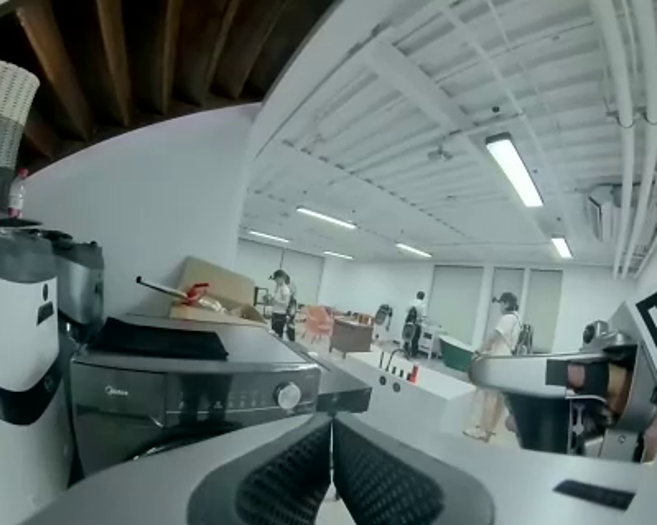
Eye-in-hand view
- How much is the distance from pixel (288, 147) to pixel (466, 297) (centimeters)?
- About 507.3 centimeters, straight-line.
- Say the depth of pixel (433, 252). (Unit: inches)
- I'd say 216.0 inches.
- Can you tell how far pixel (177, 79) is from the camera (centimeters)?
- About 132.9 centimeters from the camera.
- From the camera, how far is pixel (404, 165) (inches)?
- The depth is 110.6 inches.
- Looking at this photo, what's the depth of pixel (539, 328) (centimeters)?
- Estimated at 422.7 centimeters.
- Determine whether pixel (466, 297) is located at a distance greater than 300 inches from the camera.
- No.
